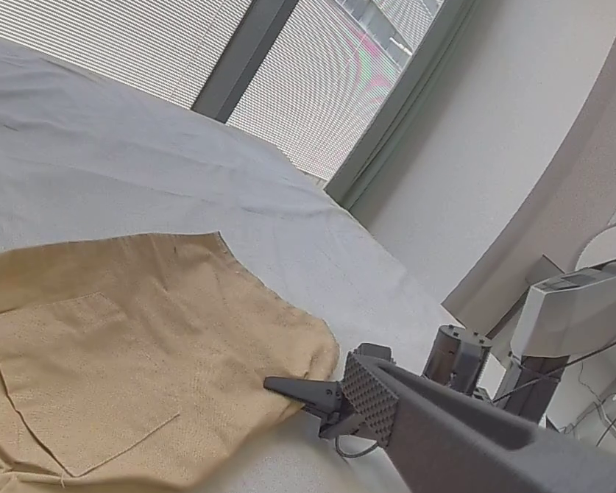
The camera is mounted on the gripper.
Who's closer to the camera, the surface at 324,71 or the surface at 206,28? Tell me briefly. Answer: It's the surface at 206,28.
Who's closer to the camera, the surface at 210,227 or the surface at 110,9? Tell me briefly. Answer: It's the surface at 210,227.
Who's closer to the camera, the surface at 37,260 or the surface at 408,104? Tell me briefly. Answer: It's the surface at 37,260.
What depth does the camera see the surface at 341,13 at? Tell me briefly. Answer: Around 1.61 m.
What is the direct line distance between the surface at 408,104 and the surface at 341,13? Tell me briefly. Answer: Around 0.70 m, point to point.
